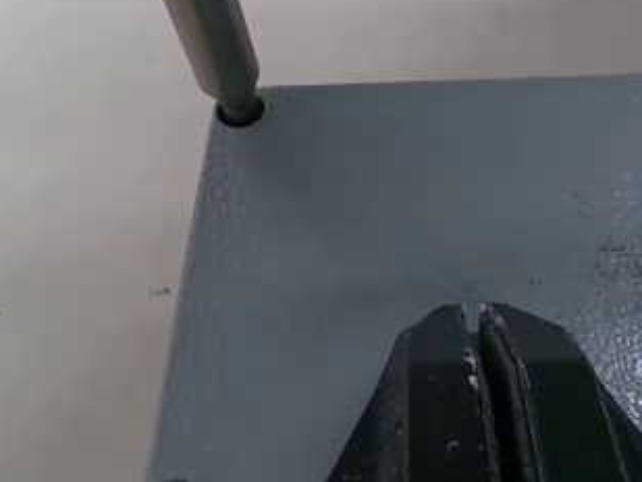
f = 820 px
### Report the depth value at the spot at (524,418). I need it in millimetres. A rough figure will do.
70

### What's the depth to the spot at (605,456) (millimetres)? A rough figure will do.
65

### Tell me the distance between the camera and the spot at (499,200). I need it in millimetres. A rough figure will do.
116

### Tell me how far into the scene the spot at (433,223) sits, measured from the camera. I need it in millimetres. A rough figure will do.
115

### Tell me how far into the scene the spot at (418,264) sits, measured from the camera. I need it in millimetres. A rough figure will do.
111

